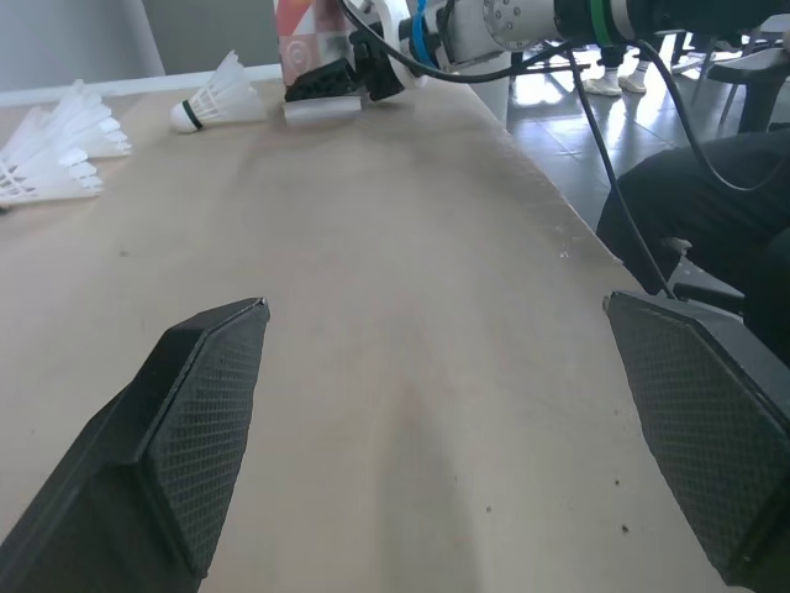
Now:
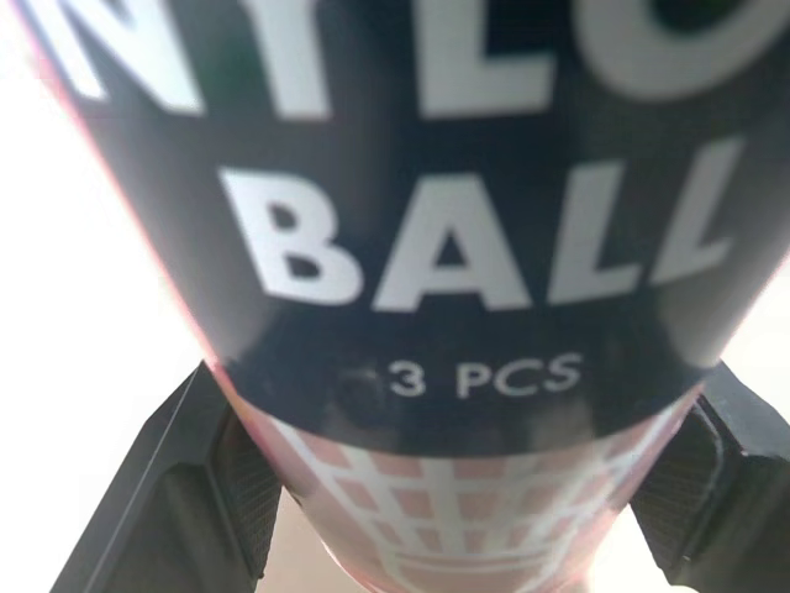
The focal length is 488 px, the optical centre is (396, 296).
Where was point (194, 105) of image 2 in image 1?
out of view
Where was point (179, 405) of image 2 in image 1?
on the gripper
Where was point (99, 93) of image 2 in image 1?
out of view
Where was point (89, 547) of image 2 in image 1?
out of view
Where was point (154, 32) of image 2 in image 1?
out of view
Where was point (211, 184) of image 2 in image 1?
out of view
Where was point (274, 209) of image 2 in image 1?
out of view
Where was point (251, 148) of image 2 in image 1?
out of view
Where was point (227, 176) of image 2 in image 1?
out of view
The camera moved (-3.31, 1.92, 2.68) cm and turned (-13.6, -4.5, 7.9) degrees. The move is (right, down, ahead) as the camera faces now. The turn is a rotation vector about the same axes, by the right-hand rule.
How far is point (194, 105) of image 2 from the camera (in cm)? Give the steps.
In image 1: out of view, so can't triangulate
Estimated depth: about 3.5 cm
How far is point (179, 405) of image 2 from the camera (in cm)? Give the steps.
In image 1: it moves with the camera, so can't triangulate
Estimated depth: about 6.2 cm
